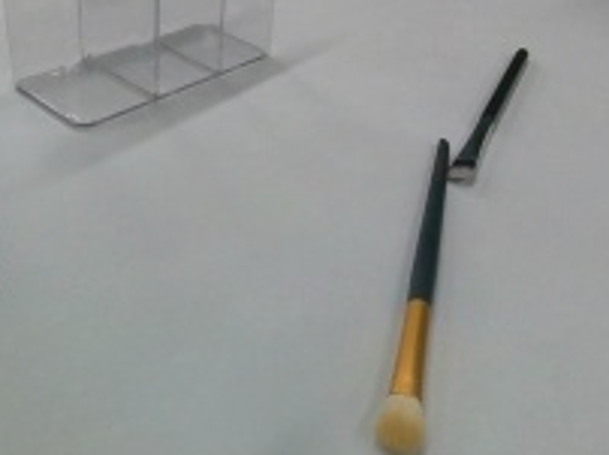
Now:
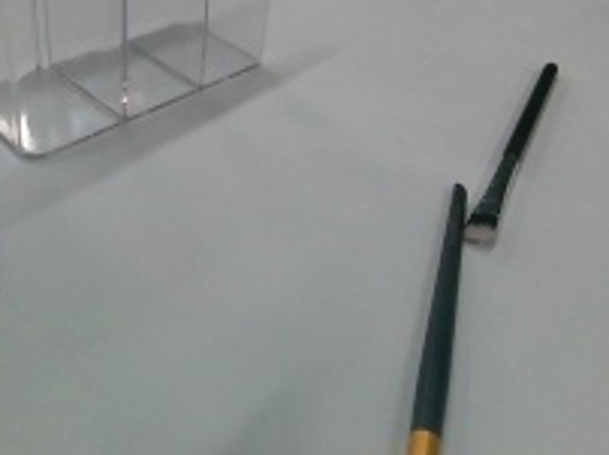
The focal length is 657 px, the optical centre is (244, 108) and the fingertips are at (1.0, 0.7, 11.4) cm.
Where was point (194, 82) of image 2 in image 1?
[213, 69]
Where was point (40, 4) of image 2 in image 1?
[86, 2]
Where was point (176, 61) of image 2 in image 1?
[197, 54]
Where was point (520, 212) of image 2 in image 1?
[496, 160]
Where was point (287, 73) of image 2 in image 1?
[293, 62]
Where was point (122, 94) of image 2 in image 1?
[153, 79]
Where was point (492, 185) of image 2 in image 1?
[471, 138]
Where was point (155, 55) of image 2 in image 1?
[179, 50]
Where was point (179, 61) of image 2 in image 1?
[200, 54]
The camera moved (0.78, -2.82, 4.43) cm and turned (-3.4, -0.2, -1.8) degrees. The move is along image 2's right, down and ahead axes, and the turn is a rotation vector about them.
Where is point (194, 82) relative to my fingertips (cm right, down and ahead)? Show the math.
Same point in image 1: (213, 69)
Lens distortion: small
Corrected for the turn = (213, 69) rotated by (3.4, 0.2, 1.8) degrees = (217, 29)
Disparity in y = 29 − 82 = -53 px
Pixels from centre = 29 − 108 = -79 px
Depth = (focal length × move down − pixels from centre × move ahead) ÷ disparity = (657 × (-2.82) − (-79) × 4.43) ÷ (-53) = (-1852.74 − (-349.97)) ÷ (-53) = -1502.77 ÷ (-53) = 28.4 cm
Right of the camera = (x − centre x) × depth ÷ focal length = (194 − 244) × 28.4 ÷ 657 = -2.2 cm
Down from the camera = (y − centre y) × depth ÷ focal length = (82 − 108) × 28.4 ÷ 657 = -1.1 cm
From the fingertips = (right, down, depth) − fingertips = (-2.2, -1.1, 28.4) − (1.0, 0.7, 11.4) = (-3.2, -1.8, 17.0) cm
Between the fingers? no
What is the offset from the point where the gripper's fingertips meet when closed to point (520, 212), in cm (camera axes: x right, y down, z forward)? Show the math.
Same point in image 1: (496, 160)
Lens distortion: small
Corrected for the turn = (496, 160) rotated by (3.4, 0.2, 1.8) degrees = (497, 129)
Disparity in y = 129 − 212 = -83 px
Pixels from centre = 129 − 108 = 21 px
Depth = (focal length × move down − pixels from centre × move ahead) ÷ disparity = (657 × (-2.82) − 21 × 4.43) ÷ (-83) = (-1852.74 − 93.03) ÷ (-83) = -1945.77 ÷ (-83) = 23.4 cm
Right of the camera = (x − centre x) × depth ÷ focal length = (520 − 244) × 23.4 ÷ 657 = 9.8 cm
Down from the camera = (y − centre y) × depth ÷ focal length = (212 − 108) × 23.4 ÷ 657 = 3.7 cm
From the fingertips = (right, down, depth) − fingertips = (9.8, 3.7, 23.4) − (1.0, 0.7, 11.4) = (8.8, 3.0, 12.0) cm
Between the fingers? no
